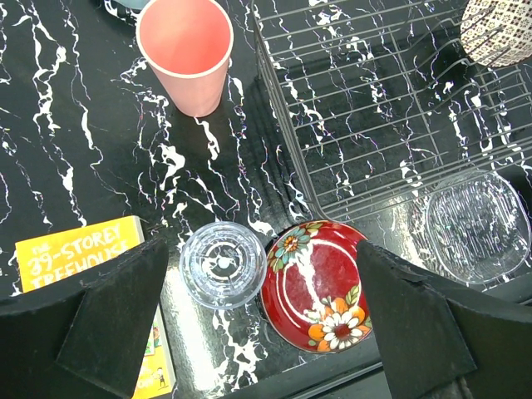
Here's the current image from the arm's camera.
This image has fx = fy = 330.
- In the camera image, does the salmon-pink cup fail to be on the gripper's right?
= yes
- Would the salmon-pink cup have to move rightward in the picture to reach its centre?
= yes
